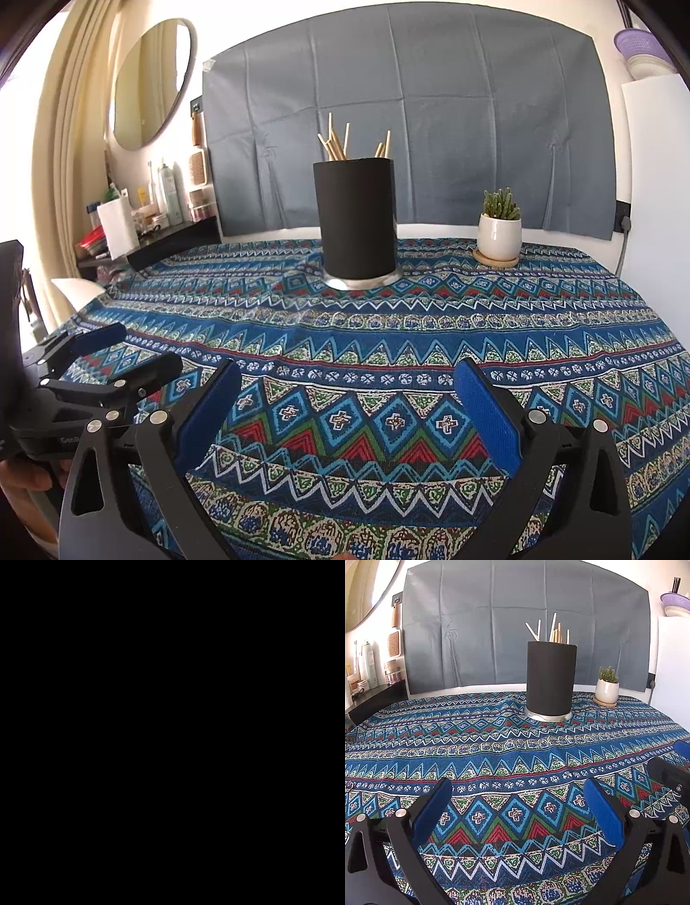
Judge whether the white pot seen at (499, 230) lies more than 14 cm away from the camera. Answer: yes
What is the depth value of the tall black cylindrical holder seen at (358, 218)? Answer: Roughly 31.3 cm from the viewpoint.
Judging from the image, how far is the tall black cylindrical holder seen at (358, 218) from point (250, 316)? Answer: My estimate is 17.5 cm.
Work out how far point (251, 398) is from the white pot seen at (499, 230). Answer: Straight line: 39.1 cm.
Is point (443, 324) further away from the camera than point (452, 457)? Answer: yes
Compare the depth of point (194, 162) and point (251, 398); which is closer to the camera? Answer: Point (251, 398), I think.
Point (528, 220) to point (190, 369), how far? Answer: Estimated: 71.5 cm.
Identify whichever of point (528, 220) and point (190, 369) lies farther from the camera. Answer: Point (528, 220) is the farther one.
